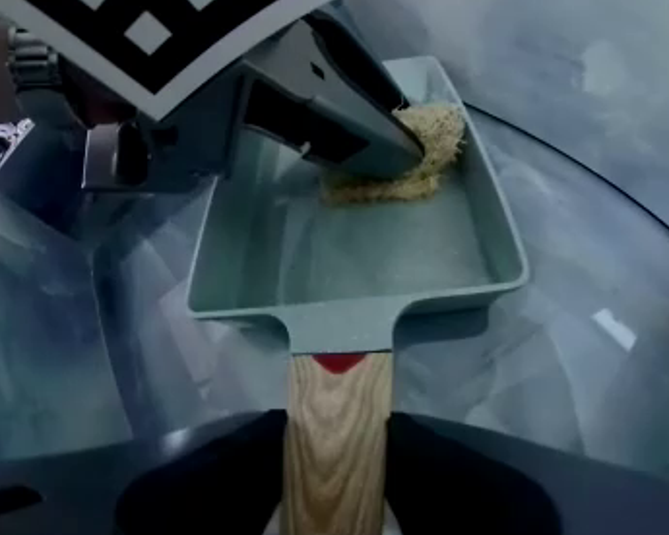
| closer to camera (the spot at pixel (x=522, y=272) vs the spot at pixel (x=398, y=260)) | The spot at pixel (x=522, y=272). |
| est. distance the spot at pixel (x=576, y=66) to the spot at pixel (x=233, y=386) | 26.4 centimeters. |
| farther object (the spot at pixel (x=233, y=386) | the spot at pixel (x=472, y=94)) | The spot at pixel (x=472, y=94). |
